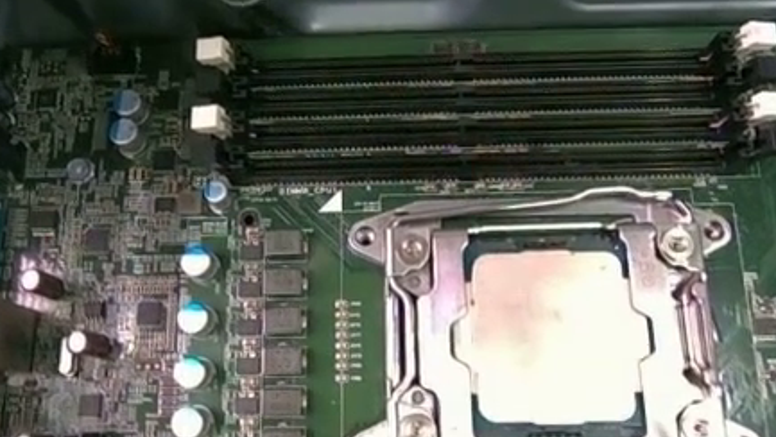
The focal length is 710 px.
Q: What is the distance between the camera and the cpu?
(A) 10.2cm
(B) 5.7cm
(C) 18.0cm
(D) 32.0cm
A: C
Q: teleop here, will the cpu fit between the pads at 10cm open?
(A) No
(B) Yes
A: B
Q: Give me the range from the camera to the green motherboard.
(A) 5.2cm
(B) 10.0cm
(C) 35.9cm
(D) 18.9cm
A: D
